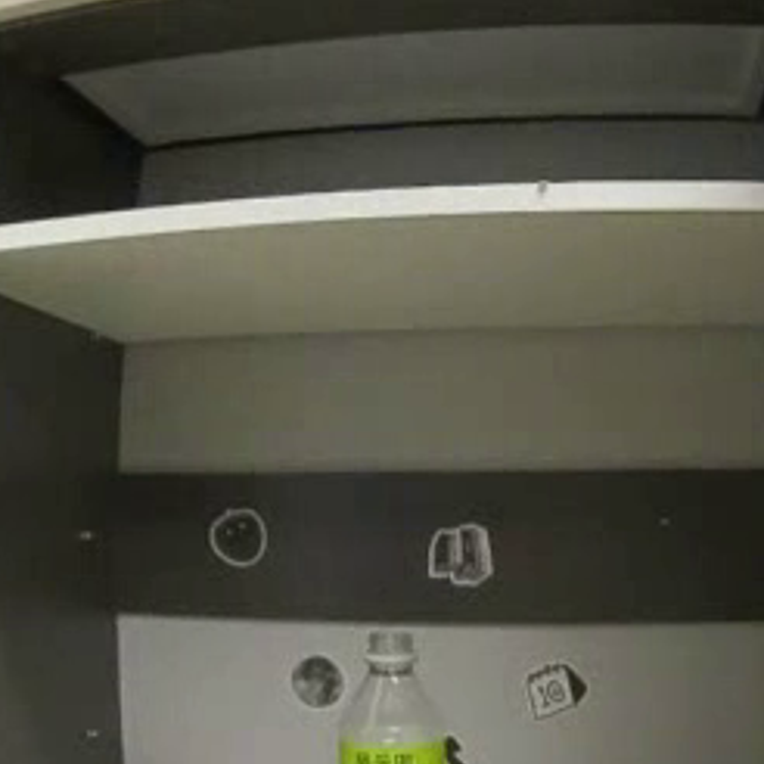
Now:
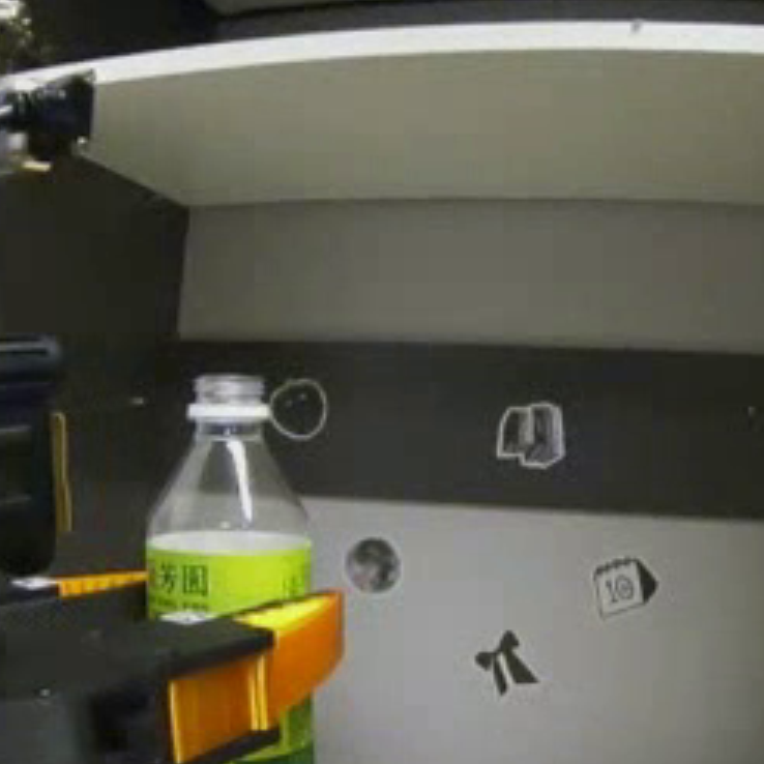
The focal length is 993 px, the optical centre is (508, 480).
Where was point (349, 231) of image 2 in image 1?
[278, 362]
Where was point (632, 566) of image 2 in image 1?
[561, 672]
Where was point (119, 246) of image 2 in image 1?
[59, 385]
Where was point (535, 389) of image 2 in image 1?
[462, 512]
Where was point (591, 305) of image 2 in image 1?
[509, 428]
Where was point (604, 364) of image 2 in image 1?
[525, 485]
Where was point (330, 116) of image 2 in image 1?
[259, 266]
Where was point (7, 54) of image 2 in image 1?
out of view
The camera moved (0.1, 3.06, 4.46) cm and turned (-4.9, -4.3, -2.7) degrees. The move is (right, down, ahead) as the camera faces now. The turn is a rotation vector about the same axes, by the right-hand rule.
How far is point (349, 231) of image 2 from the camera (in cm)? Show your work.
In image 1: (278, 362)
Lens distortion: too large to triangulate
Depth ≈ 66.2 cm
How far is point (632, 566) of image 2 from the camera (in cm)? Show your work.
In image 1: (561, 672)
Lens distortion: too large to triangulate
Depth ≈ 63.0 cm
